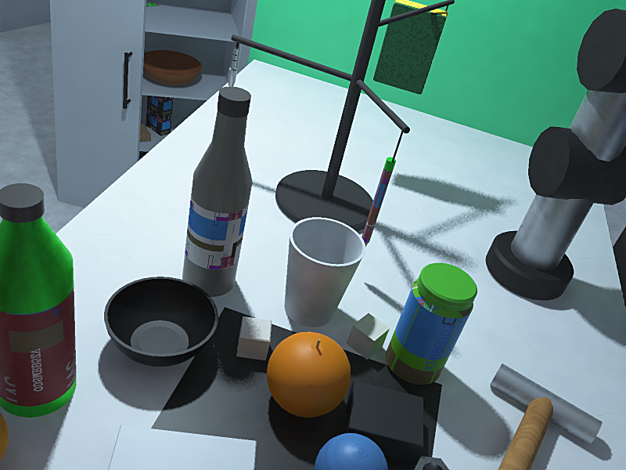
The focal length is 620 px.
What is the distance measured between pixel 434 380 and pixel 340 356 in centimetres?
13.6

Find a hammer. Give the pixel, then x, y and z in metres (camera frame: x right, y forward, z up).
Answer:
(539,417), at (0.224, 0.617, -0.180)

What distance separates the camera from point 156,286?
2.099ft

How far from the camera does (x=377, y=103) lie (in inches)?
27.83

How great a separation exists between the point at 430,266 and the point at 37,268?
354 mm

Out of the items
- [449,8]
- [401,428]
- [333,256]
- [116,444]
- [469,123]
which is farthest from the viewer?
[469,123]

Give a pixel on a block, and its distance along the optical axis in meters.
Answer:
[254, 338], 0.616 meters

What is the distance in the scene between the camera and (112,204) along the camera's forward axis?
30.98 inches

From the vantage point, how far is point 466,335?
729 millimetres

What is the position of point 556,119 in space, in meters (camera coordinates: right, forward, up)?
(0.452, 1.157, 0.214)

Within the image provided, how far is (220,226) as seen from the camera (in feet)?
2.083

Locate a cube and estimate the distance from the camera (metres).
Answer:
(368, 336), 0.652 metres

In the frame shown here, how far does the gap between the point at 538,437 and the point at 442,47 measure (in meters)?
0.765

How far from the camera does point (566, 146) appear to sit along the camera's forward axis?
0.709 m

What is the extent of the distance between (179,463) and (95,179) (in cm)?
154.3

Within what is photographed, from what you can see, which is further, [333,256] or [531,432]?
[333,256]

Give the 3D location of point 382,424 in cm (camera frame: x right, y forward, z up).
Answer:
(6.3, 56.9, -17.2)

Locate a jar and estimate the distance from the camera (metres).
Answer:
(430,323), 0.595 metres

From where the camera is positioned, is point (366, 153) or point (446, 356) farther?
point (366, 153)

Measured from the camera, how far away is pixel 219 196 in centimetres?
61.2

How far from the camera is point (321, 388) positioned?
0.549 metres
